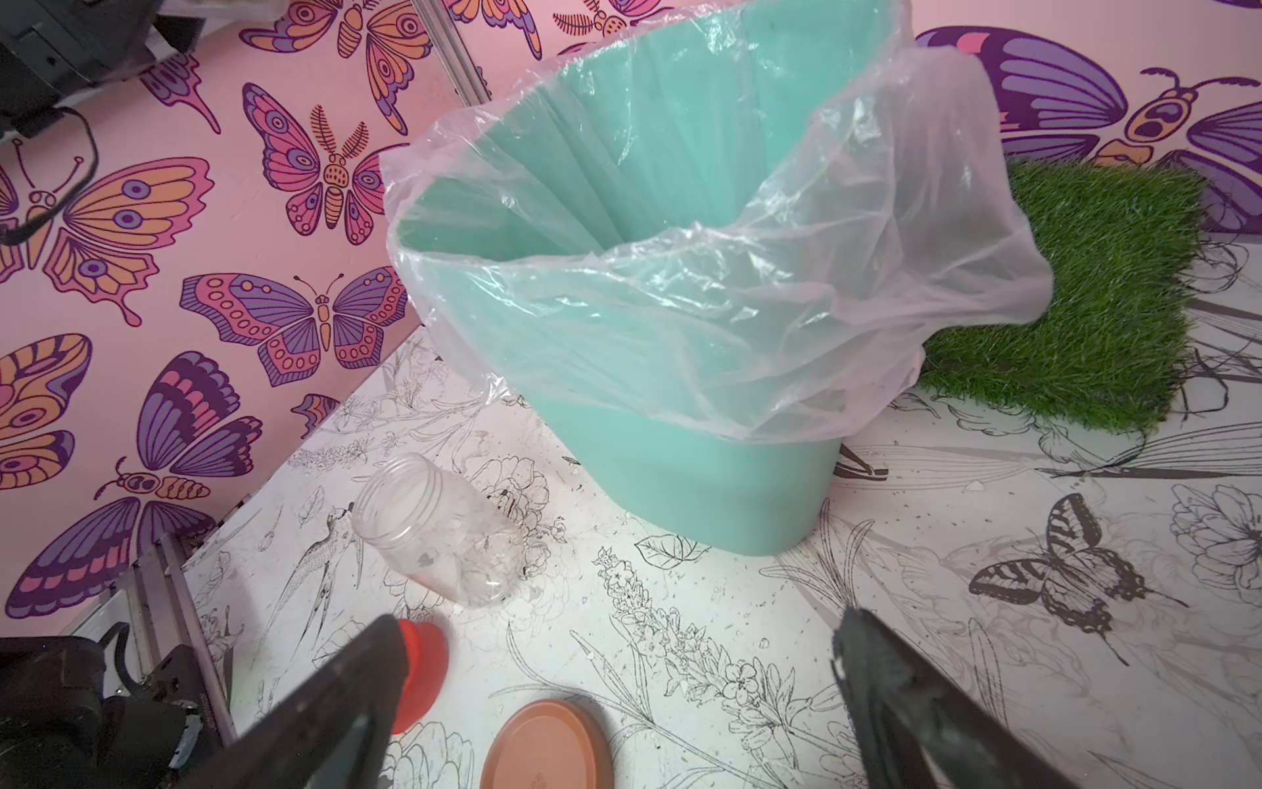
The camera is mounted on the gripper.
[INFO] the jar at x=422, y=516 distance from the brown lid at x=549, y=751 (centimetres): 16.0
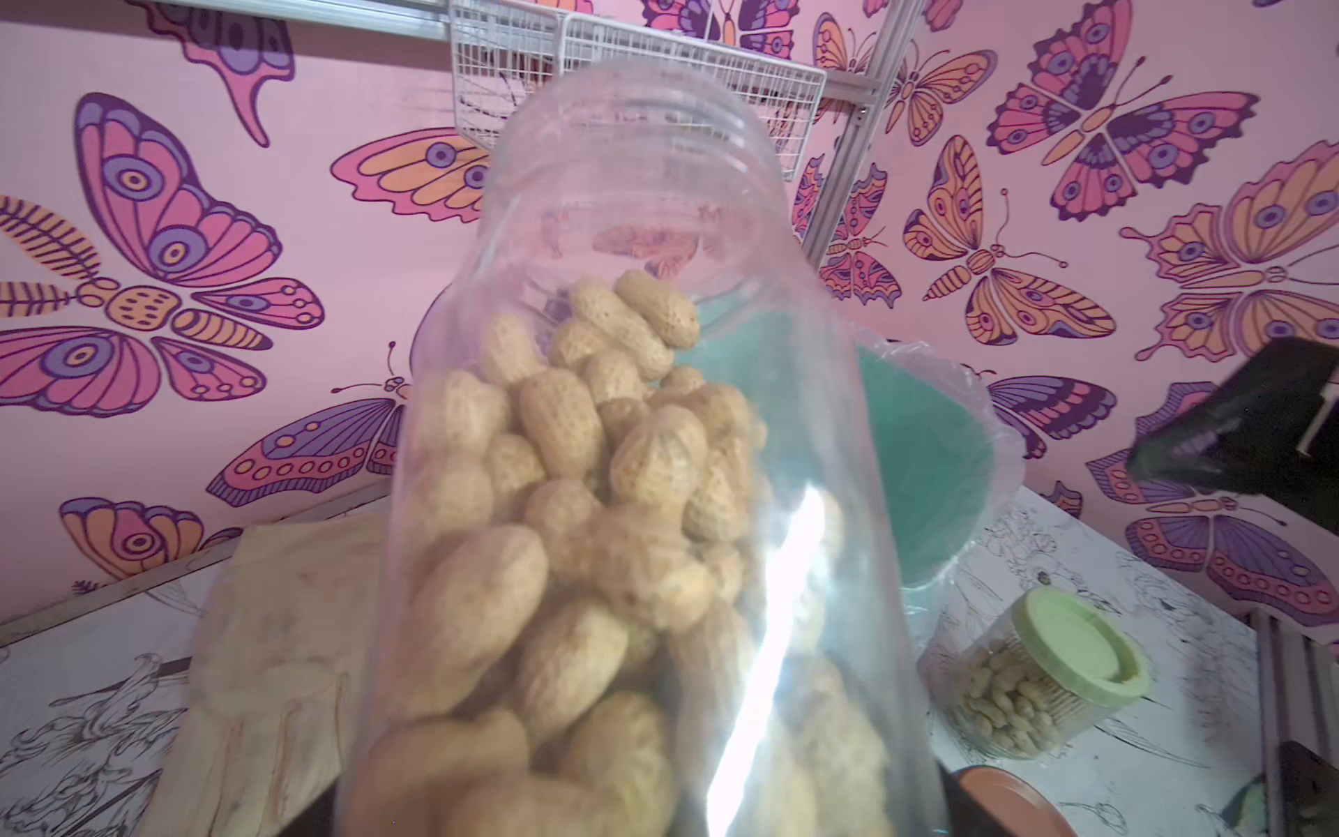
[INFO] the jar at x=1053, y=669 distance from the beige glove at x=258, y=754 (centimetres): 55.2
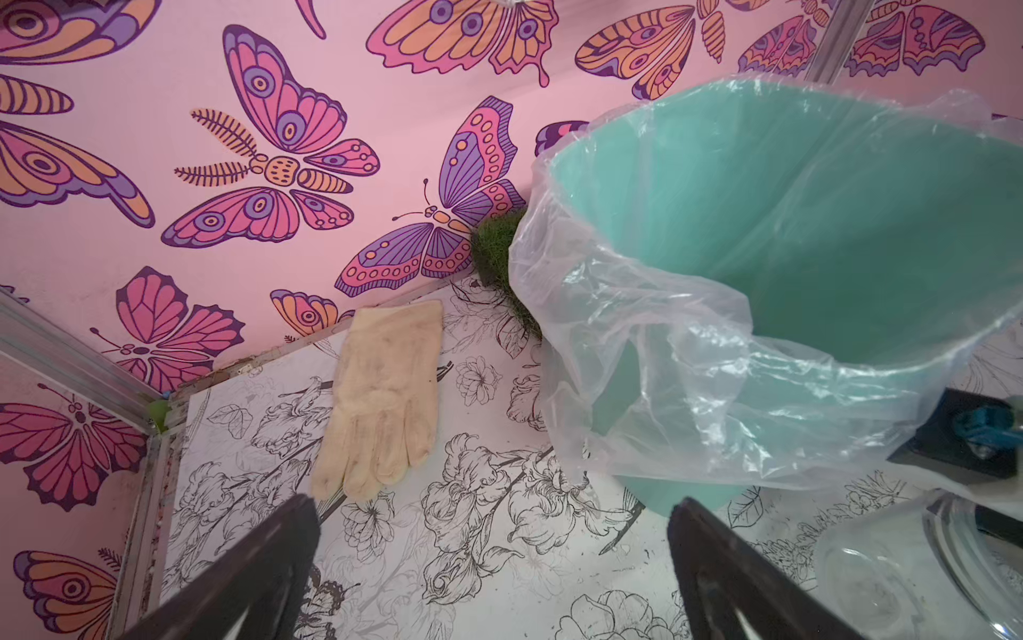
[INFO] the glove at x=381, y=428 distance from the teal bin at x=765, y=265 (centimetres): 41.4
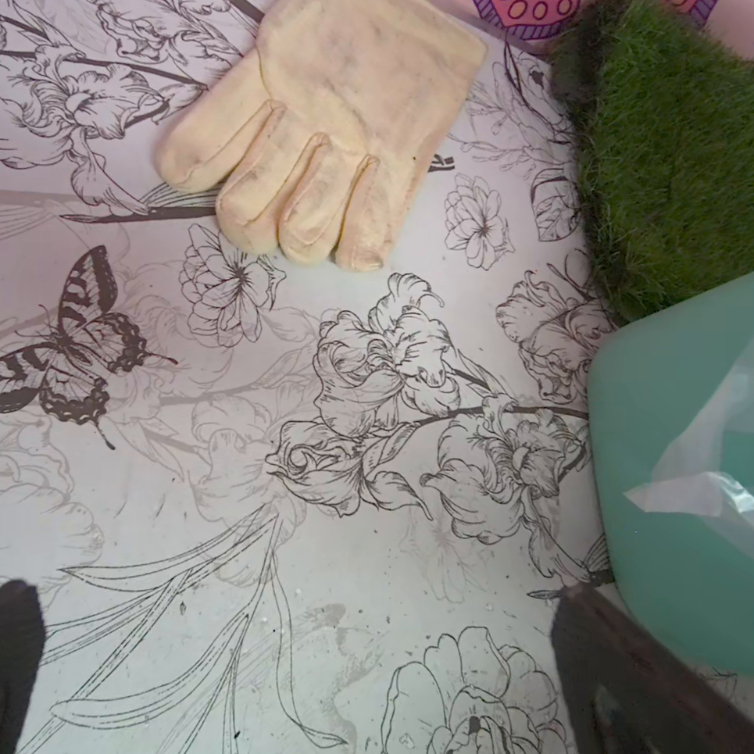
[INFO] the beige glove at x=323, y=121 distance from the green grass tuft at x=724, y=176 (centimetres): 33.3
